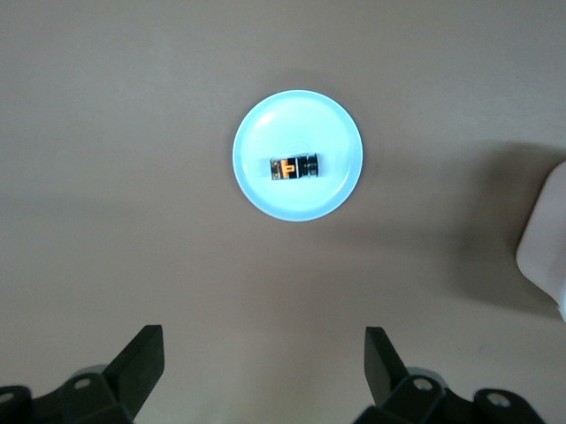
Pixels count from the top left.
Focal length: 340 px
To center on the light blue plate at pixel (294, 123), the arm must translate right.
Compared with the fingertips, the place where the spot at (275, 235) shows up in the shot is higher.
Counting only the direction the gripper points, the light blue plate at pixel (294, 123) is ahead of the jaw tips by 35 cm.
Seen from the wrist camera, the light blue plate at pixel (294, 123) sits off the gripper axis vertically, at 17 cm up.
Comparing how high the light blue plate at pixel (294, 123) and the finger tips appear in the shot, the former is higher.
